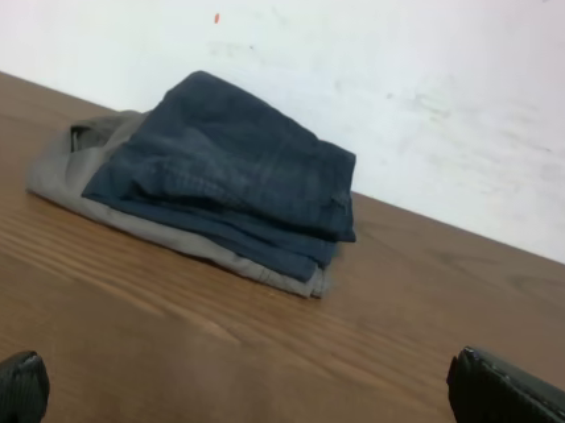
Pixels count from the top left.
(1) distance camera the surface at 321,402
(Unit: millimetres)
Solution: It's roughly 296 millimetres from the lens.
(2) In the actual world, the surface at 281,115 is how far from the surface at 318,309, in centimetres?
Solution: Roughly 26.8 centimetres.
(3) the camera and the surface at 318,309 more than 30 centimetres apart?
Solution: yes
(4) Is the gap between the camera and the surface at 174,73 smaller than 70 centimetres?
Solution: yes
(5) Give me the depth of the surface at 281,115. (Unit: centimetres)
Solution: 54.7 centimetres.
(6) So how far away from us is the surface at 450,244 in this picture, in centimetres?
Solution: That's 57.2 centimetres.
